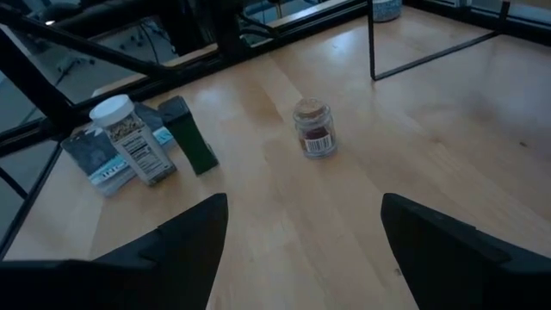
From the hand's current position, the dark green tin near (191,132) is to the left.
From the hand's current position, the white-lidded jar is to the left.
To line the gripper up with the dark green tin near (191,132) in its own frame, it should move 10.7 cm to the left and 3.0 cm down.
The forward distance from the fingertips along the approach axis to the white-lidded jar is 20.4 cm.
